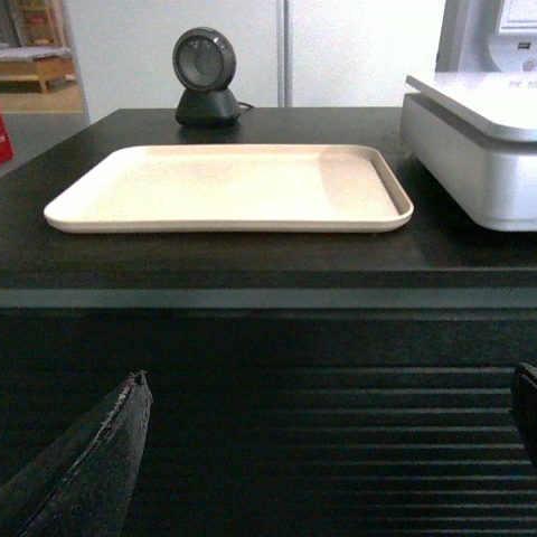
Determine whether the black round scanner near column 207, row 76 is narrower than 4.4 cm. (Y/N)

N.

I'm trying to figure out if the beige flat tray near column 234, row 188 or the black round scanner near column 207, row 76 is closer to the camera. Which?

The beige flat tray.

I need the length of the black round scanner near column 207, row 76.

Approximately 13.5 cm.

